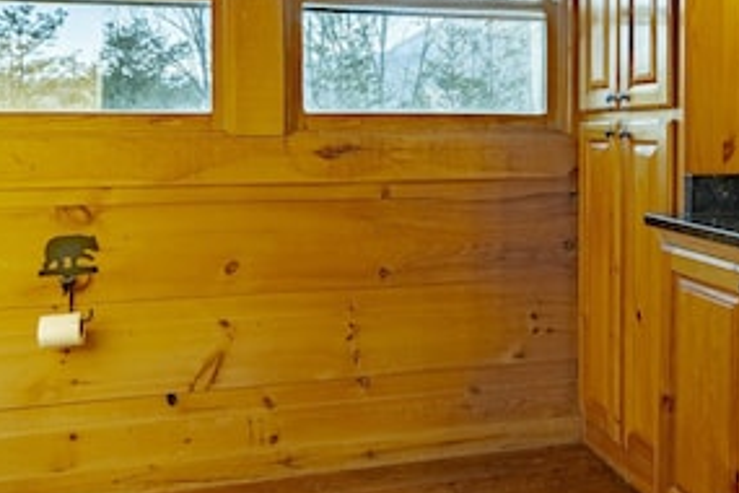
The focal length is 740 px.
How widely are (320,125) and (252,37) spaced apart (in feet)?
1.16

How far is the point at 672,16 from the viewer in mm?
1842

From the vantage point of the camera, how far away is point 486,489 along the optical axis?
2.38 meters

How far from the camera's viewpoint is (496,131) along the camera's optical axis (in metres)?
2.53

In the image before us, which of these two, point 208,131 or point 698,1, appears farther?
point 208,131

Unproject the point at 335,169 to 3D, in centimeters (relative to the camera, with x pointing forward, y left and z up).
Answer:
(246, 10, 26)

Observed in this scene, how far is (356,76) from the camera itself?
2.47 meters

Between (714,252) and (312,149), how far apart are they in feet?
4.26

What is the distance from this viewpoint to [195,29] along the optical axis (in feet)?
7.78

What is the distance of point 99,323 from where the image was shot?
7.92 ft

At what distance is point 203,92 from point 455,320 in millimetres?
1137

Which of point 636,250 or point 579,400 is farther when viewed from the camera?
point 579,400

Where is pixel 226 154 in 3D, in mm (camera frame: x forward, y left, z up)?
(2397, 444, 304)

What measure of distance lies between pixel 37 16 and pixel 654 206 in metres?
1.92

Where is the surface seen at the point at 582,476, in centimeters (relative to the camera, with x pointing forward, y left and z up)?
(243, -70, -73)

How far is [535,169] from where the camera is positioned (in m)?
2.56

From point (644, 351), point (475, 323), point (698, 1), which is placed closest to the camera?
point (698, 1)

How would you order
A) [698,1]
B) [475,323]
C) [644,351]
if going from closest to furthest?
1. [698,1]
2. [644,351]
3. [475,323]

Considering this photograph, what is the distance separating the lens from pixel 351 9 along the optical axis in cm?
243

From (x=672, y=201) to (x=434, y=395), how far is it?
110 centimetres

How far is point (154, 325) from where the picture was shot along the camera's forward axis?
244 cm

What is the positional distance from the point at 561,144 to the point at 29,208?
1.73 meters

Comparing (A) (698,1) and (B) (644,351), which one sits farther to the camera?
(B) (644,351)
